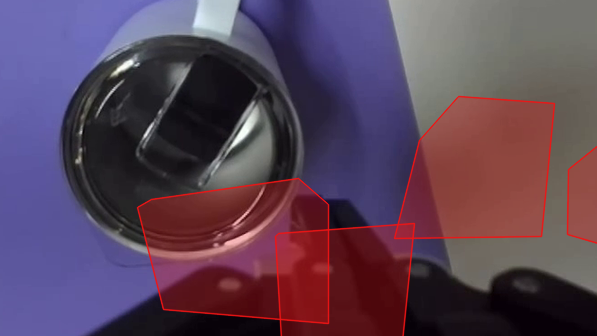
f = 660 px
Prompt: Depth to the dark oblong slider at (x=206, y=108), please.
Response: Its depth is about 233 millimetres.

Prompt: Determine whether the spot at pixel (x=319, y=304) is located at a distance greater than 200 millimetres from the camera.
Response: no

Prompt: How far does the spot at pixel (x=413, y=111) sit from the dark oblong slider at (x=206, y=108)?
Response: Estimated: 145 millimetres.

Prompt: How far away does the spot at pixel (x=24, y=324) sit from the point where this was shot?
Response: It's 369 millimetres away.

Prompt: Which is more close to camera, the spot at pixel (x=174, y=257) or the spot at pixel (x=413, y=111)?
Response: The spot at pixel (x=174, y=257) is nearer the lens.

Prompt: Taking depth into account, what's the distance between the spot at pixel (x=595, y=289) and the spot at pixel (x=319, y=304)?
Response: approx 333 millimetres

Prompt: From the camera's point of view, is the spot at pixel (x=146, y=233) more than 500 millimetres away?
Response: no

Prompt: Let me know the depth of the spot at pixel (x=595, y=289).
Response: It's 401 millimetres away.

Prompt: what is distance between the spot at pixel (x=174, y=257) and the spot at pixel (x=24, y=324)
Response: Just about 176 millimetres.

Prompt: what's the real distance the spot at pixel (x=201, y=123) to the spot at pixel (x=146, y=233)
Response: Best guess: 48 millimetres.

